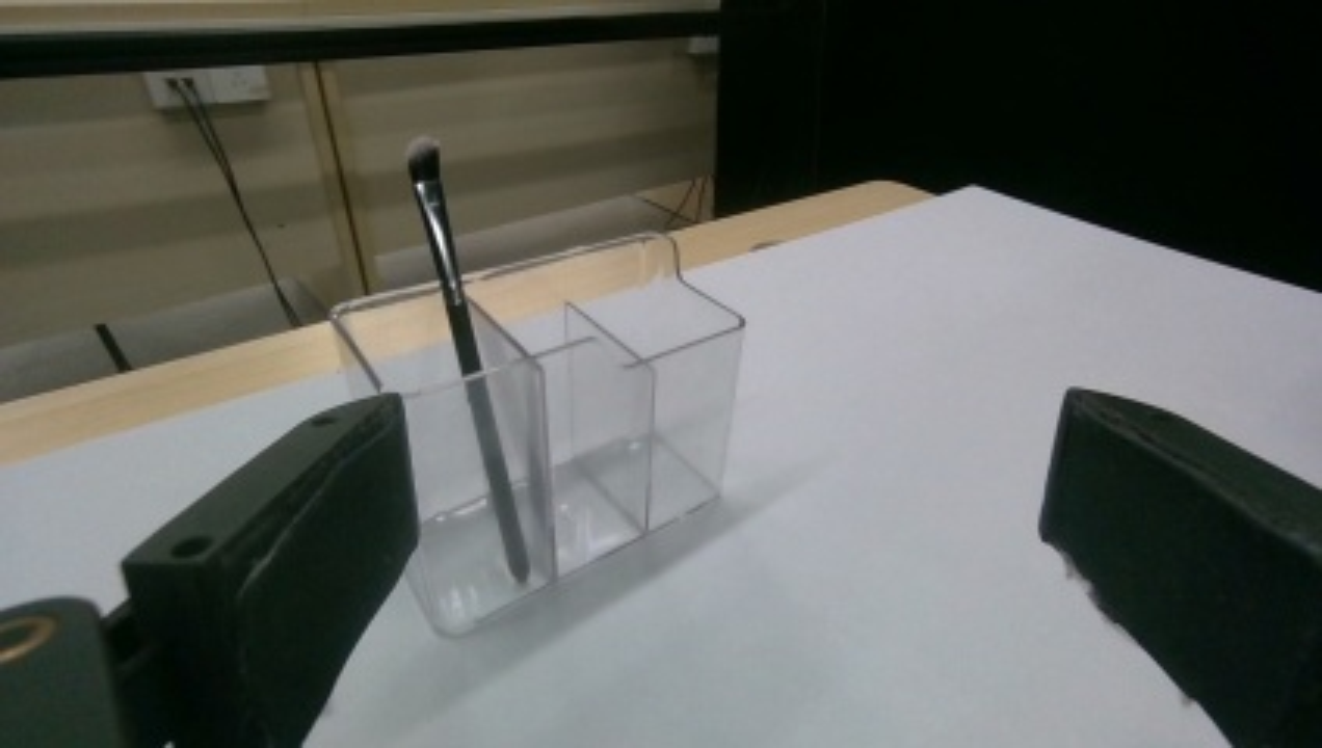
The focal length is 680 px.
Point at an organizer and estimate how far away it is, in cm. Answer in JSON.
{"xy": [553, 325], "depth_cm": 26.2}
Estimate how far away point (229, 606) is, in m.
0.054
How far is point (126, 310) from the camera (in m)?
1.210
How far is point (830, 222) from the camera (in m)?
0.626
